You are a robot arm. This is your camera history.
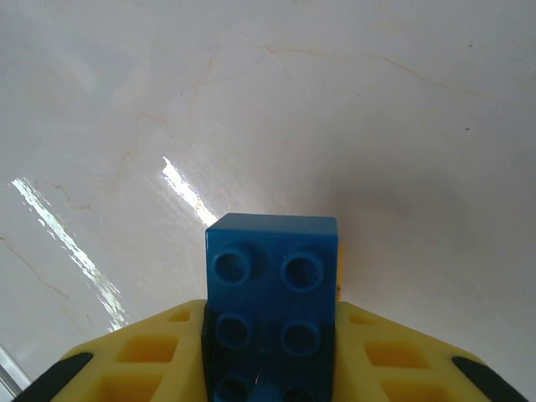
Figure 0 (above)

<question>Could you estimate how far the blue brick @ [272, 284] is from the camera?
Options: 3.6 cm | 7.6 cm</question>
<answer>7.6 cm</answer>
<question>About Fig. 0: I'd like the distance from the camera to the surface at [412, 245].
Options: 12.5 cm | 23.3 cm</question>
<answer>12.5 cm</answer>
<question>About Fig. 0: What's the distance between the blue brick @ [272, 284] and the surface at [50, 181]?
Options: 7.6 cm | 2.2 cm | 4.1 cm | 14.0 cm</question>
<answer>14.0 cm</answer>
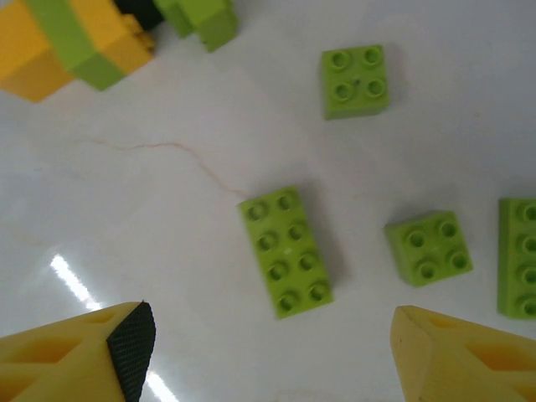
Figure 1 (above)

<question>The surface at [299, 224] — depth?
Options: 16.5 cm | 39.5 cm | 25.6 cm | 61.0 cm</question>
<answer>16.5 cm</answer>
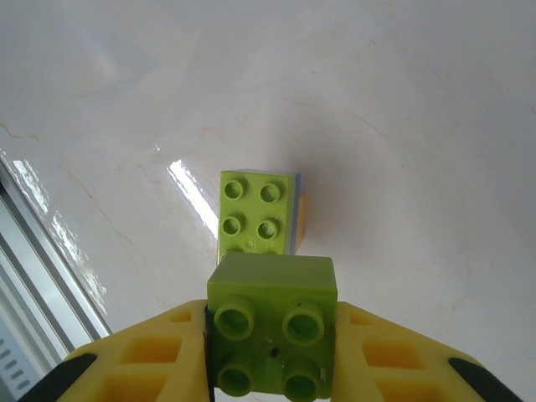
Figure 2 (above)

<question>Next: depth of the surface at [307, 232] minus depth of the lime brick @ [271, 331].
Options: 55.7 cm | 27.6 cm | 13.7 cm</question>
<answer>13.7 cm</answer>
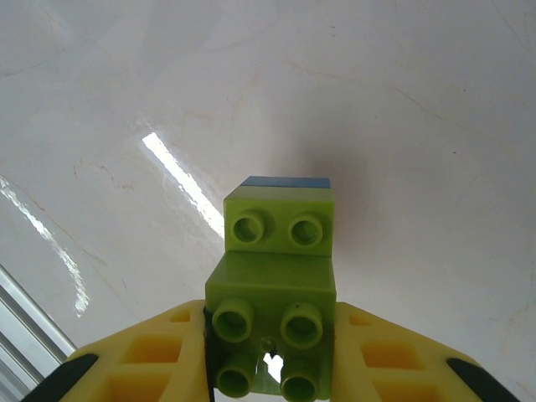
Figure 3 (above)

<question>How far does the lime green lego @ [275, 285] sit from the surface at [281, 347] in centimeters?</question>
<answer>1.6 cm</answer>
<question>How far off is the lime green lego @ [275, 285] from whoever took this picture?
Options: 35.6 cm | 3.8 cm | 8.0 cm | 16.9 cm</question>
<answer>8.0 cm</answer>
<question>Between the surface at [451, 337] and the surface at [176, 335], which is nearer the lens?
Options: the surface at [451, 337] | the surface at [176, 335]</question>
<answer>the surface at [176, 335]</answer>
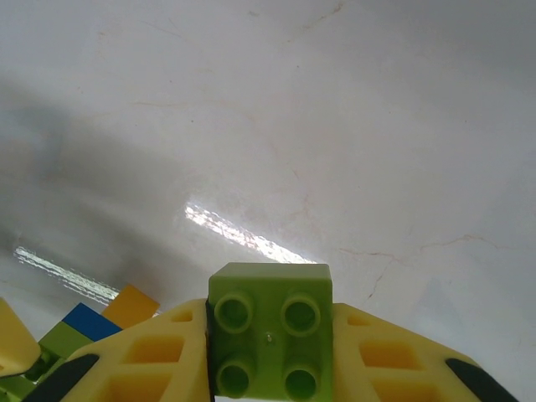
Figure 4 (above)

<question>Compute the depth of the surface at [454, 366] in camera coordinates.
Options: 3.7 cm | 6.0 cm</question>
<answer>6.0 cm</answer>
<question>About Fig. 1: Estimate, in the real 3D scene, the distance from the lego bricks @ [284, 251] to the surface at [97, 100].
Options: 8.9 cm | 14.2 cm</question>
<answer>14.2 cm</answer>
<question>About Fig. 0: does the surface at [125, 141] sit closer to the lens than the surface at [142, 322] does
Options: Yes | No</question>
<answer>No</answer>
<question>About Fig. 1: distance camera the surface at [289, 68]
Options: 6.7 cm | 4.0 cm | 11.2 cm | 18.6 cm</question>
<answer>18.6 cm</answer>
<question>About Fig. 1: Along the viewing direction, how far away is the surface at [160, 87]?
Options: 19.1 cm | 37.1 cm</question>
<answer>19.1 cm</answer>
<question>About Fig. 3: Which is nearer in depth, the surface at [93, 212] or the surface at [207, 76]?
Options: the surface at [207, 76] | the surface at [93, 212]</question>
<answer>the surface at [207, 76]</answer>
